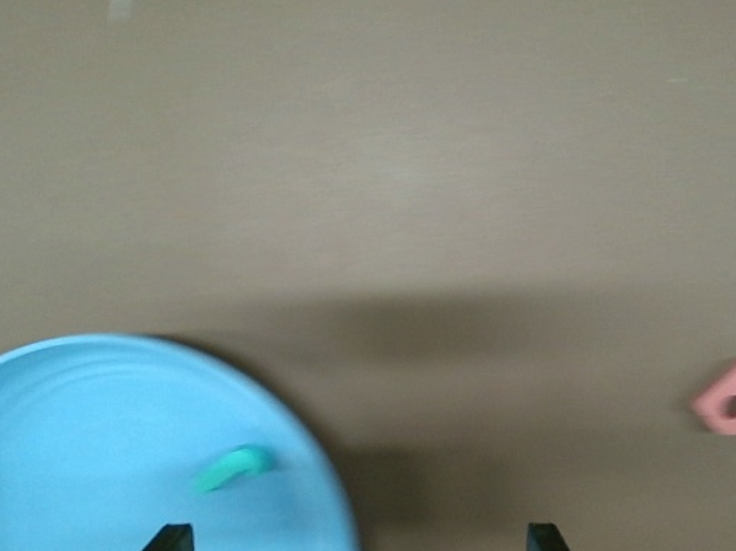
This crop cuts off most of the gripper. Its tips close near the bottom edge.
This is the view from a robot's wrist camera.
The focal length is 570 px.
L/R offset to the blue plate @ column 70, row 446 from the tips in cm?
13.3 left
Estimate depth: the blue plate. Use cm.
24.6
